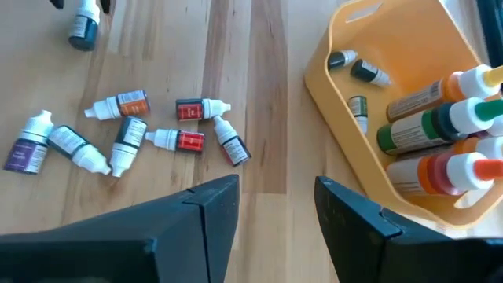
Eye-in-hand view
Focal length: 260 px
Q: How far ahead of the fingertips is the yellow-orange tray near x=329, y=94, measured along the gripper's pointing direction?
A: around 13.9 cm
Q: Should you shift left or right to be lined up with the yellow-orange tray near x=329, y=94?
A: right
